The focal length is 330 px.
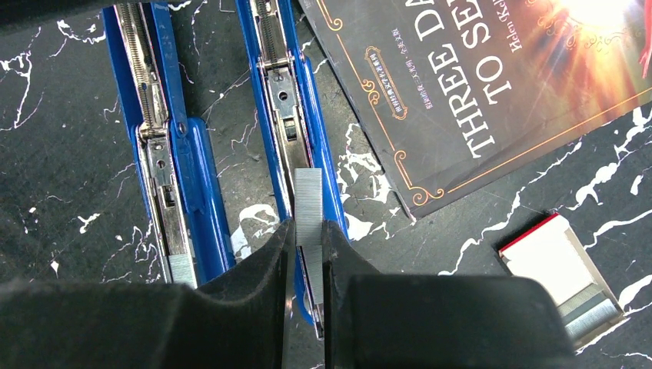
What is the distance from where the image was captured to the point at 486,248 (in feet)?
0.629

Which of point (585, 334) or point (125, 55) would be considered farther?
point (585, 334)

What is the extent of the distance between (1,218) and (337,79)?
0.205 m

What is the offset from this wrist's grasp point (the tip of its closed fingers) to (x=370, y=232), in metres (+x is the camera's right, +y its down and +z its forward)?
(0.033, 0.008, 0.041)

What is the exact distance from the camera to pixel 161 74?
157 millimetres

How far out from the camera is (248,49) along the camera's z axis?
152 millimetres

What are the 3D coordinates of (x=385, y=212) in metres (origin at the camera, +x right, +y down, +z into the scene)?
(0.033, 0.014, 0.188)

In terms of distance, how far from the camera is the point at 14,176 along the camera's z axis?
184 mm

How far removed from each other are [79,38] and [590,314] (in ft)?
1.053

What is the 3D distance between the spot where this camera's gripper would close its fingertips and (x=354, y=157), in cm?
5.4

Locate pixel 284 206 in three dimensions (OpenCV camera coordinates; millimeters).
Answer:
(-21, 9, 168)

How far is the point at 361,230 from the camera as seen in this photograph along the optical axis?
0.190 m

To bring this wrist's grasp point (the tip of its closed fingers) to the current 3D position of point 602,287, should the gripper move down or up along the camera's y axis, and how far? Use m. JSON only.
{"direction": "down", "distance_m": 0.040}

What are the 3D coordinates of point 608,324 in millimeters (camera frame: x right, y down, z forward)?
(161, 78, 188)

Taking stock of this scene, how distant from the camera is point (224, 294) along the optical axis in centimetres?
6.9

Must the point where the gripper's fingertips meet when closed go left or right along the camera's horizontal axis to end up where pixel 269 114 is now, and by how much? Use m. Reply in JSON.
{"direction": "left", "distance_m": 0.019}

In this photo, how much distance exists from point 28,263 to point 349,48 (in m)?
0.218

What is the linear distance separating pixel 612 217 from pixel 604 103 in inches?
2.64

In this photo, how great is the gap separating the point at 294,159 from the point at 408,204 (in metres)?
0.066

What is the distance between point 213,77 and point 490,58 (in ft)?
0.468

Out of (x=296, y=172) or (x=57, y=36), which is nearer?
(x=296, y=172)

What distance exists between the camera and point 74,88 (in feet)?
0.581

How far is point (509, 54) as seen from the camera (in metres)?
0.166

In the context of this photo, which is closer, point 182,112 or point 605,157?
point 182,112

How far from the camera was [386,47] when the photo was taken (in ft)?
0.536
